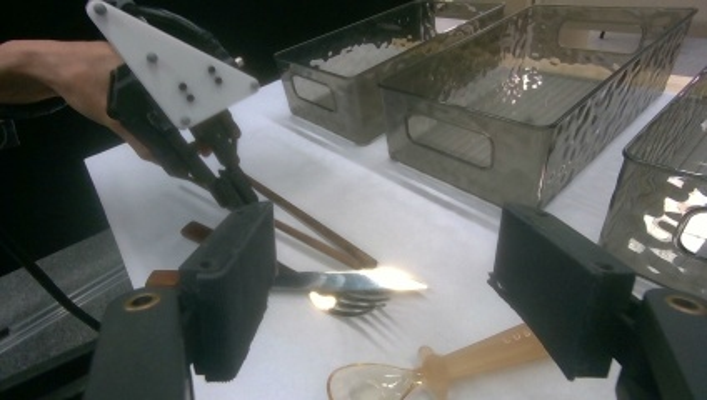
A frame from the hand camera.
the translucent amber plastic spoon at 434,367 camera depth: 7.4 inches
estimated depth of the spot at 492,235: 10.2 inches
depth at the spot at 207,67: 8.5 inches
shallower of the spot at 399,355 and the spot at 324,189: the spot at 399,355
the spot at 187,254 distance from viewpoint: 11.8 inches
